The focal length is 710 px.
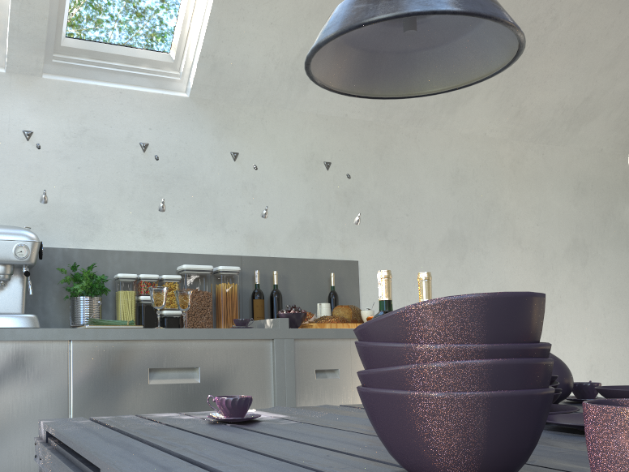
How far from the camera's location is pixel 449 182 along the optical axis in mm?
4777

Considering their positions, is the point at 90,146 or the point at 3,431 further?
the point at 90,146

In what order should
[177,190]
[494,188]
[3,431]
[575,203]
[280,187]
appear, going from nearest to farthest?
1. [3,431]
2. [177,190]
3. [280,187]
4. [494,188]
5. [575,203]

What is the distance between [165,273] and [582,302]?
305 centimetres

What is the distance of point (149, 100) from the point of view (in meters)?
3.86

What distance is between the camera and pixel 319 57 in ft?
5.07

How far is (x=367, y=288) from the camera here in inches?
171

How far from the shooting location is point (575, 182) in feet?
17.5

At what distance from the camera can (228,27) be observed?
12.5 ft

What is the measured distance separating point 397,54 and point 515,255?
3.54 metres

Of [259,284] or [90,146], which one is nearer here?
[90,146]

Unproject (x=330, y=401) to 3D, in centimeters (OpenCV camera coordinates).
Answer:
(7, 82, 349)

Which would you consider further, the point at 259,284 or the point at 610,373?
the point at 610,373

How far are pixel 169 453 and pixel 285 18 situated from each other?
10.5ft

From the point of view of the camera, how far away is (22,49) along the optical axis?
347 cm

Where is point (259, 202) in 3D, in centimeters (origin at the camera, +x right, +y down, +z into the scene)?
(-32, -19, 409)

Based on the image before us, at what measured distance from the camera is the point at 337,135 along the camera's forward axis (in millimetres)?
4414

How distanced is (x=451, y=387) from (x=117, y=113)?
3.33 m

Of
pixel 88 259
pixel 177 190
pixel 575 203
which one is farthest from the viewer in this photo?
pixel 575 203

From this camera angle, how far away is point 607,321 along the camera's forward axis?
17.3 ft

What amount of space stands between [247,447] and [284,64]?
3.25 metres

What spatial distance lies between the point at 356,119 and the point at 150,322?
6.13 feet

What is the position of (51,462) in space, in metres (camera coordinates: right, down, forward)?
(-0.52, 0.44, 1.31)
